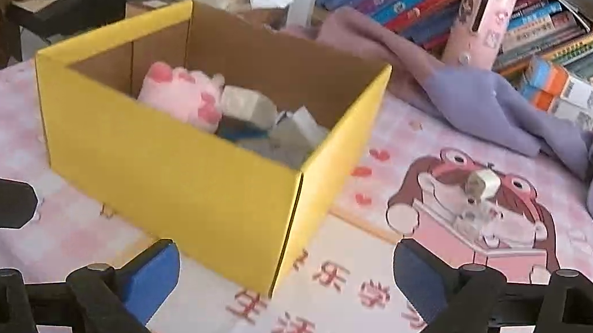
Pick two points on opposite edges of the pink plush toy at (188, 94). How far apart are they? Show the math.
Physical span ≈ 7.4 cm
Endpoints: (145, 76), (218, 106)
Span in the image = √((218 − 145)² + (106 − 76)²) = 79 px
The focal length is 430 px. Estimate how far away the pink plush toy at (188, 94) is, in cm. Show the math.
Distance = focal length × physical span / span in the image = 430 × 7.4 / 79 = 40.3 cm
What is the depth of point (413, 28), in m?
0.72
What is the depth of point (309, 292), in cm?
30.9
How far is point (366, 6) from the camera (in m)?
0.75
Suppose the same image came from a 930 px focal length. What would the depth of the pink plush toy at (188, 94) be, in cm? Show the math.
Distance = focal length × physical span / span in the image = 930 × 7.4 / 79 = 87.1 cm
